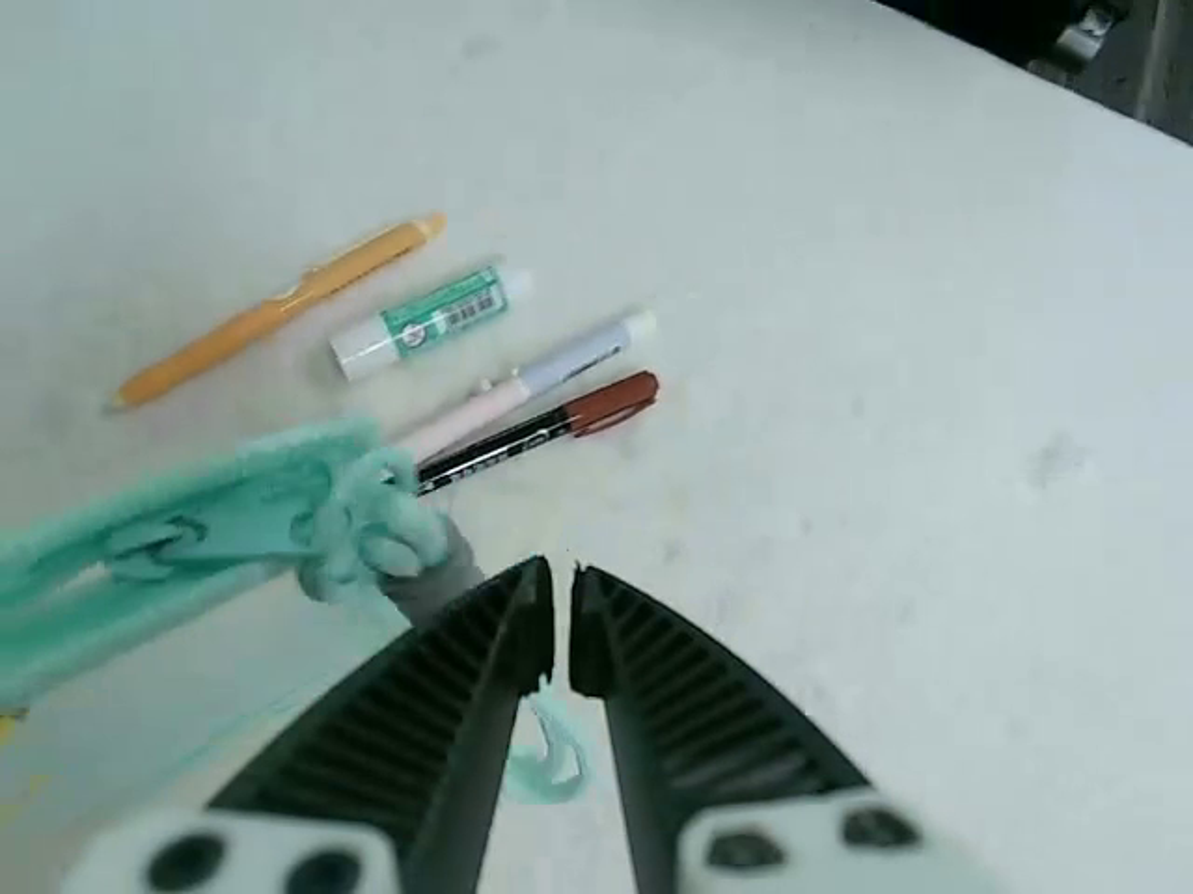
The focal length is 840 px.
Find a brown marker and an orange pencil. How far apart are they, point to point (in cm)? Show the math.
Brown marker: pixel (539, 429), depth ≈ 32.8 cm
Orange pencil: pixel (280, 306), depth ≈ 32.8 cm
Gap across the image ≈ 11.1 cm
Depth gap = 32.8 − 32.8 = 0.0 cm
Distance = √(gap across the image² + depth gap²) = √(11.1² + 0.0²) = 11.1 cm
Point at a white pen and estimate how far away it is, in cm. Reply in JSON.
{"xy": [539, 371], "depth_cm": 33.7}
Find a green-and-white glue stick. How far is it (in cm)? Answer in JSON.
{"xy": [431, 317], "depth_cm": 32.6}
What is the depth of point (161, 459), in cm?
31.2
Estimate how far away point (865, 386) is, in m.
0.36
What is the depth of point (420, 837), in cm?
7.8
